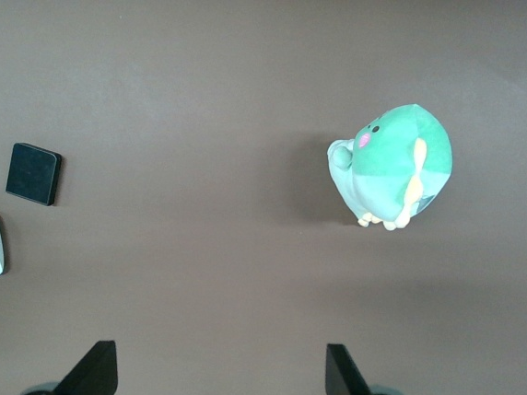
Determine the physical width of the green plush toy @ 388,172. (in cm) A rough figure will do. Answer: 11 centimeters
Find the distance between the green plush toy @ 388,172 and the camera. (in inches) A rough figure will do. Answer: 15 inches
